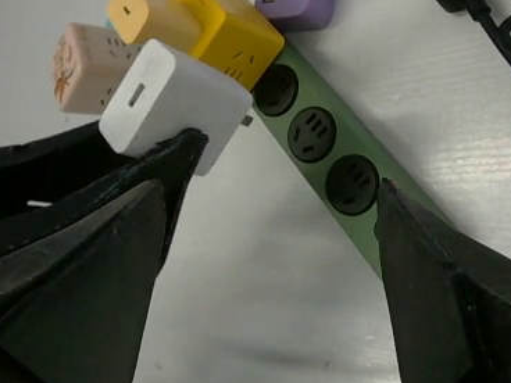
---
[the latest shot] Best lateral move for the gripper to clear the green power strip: left.
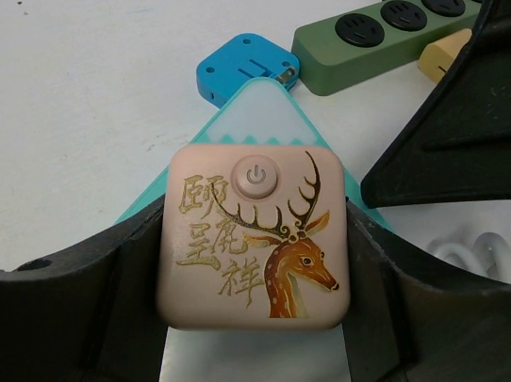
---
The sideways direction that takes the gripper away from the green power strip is left.
